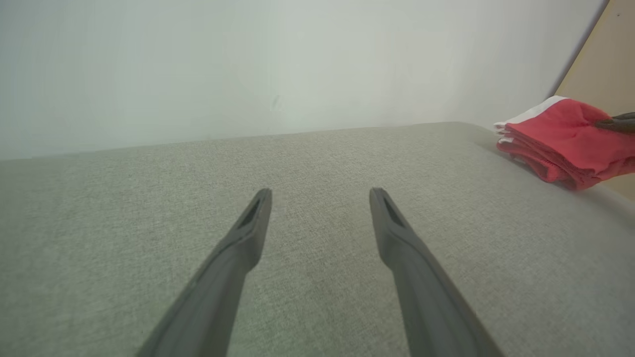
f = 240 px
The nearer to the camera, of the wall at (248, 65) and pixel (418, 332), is pixel (418, 332).
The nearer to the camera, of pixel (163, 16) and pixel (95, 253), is pixel (95, 253).
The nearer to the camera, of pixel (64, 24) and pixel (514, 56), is pixel (64, 24).
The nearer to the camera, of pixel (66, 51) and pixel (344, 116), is pixel (66, 51).
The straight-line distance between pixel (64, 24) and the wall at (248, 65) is 23cm.
